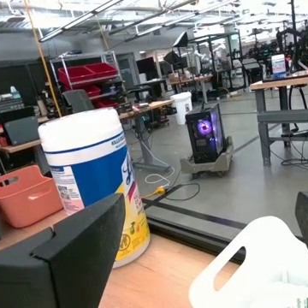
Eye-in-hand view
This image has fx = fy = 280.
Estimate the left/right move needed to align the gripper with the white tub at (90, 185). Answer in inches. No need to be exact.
Left: 5 in.
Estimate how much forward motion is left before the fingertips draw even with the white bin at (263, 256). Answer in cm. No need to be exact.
15 cm.
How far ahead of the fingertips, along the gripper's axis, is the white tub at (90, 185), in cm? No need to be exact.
21 cm.
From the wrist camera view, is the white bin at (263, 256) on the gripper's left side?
No.
